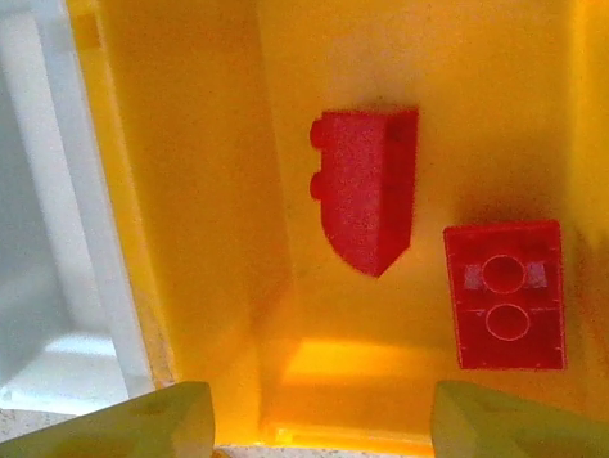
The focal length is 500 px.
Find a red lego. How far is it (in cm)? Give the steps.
Position in the image: (505, 268)
Edges: (501, 224), (509, 368)
Size in pixels = √((509 - 501)² + (368 - 224)²) = 144 px
Actual size ≈ 4.4 cm
Distance = focal length × actual size / size in pixels = 500 × 4.4 / 144 = 15.3 cm
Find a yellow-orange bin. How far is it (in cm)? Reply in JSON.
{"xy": [550, 39], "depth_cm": 14.6}
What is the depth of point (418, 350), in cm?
18.6
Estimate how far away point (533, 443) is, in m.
0.070
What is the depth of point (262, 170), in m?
0.170
